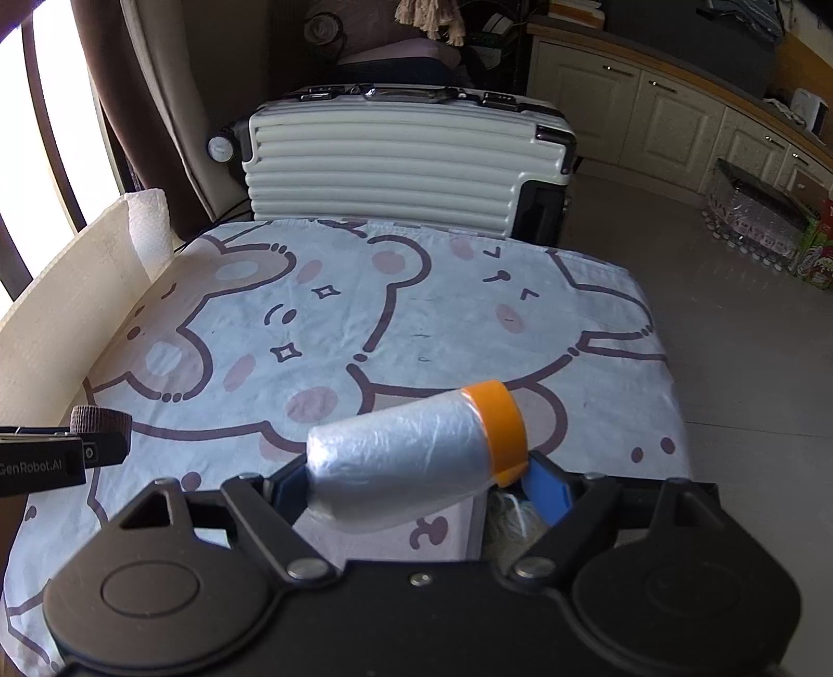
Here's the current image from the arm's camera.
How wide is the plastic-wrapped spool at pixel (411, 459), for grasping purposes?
Approximately 0.038 m.
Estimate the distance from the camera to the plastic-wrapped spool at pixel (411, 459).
Maybe 0.117 m.
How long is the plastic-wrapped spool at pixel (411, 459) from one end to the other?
0.073 m or so.
